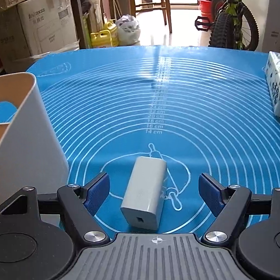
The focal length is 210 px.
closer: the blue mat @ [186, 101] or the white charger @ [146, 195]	The white charger.
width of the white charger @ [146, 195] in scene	0.03 m.
